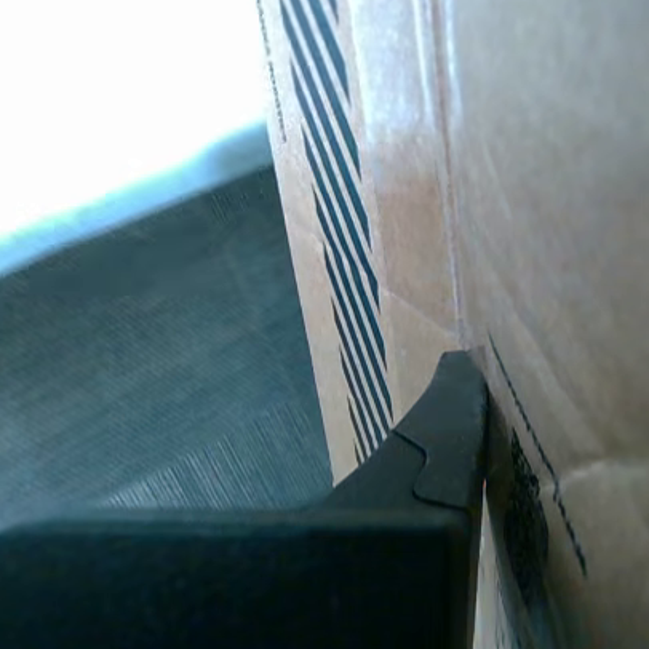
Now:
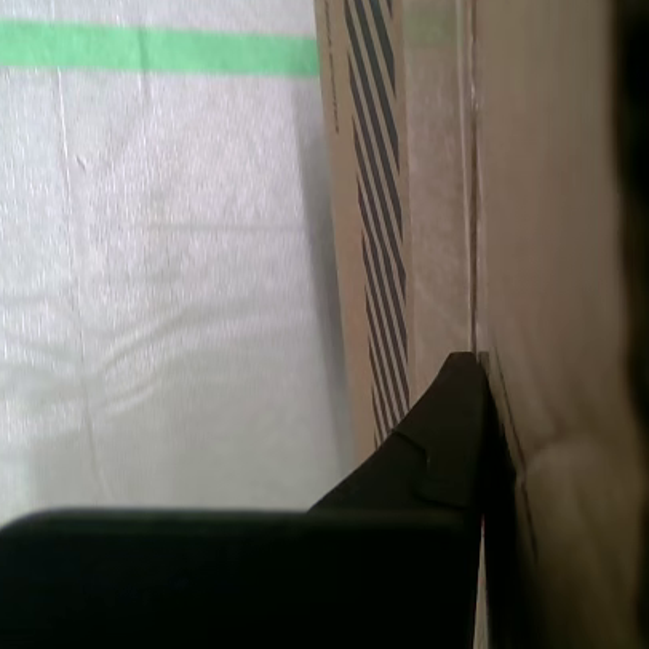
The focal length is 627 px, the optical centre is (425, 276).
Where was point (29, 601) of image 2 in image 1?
on the gripper
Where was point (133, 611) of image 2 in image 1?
on the gripper
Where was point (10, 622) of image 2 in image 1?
on the gripper
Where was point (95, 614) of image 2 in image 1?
on the gripper
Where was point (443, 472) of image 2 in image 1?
on the gripper
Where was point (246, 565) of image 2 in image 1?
on the gripper
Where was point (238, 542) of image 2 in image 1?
on the gripper
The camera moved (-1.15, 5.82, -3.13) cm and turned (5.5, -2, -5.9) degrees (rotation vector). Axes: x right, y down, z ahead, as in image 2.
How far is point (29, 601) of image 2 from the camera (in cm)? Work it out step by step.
Same point in image 1: it moves with the camera, so can't triangulate
Depth by eye: about 3.4 cm
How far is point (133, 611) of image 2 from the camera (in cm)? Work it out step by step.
Same point in image 1: it moves with the camera, so can't triangulate
Depth by eye: about 3.4 cm
